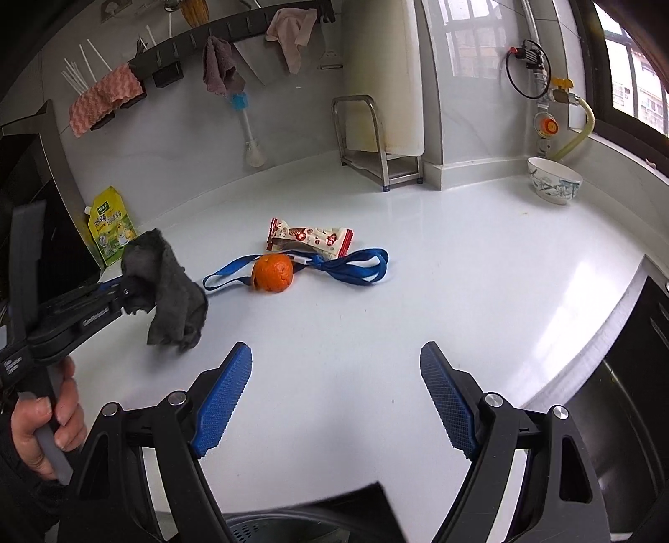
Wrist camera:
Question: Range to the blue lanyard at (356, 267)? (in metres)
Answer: 0.260

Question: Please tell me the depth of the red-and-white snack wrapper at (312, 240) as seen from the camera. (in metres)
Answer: 0.282

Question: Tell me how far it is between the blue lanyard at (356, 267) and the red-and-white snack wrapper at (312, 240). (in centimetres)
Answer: 6.0

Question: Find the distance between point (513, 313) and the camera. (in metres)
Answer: 0.194

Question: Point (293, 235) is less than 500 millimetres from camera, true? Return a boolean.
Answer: true

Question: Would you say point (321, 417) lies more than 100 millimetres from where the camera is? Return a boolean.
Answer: true

